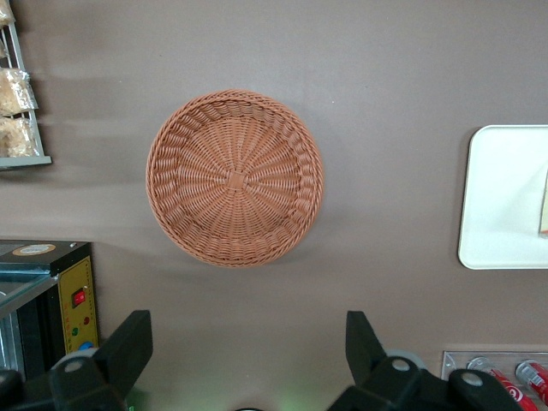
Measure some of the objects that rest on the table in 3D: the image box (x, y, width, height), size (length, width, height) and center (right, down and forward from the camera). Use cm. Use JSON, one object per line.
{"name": "round wicker basket", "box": [146, 90, 177, 177], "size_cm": [28.3, 28.3, 5.6], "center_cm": [-6.5, -4.3, 57.4]}

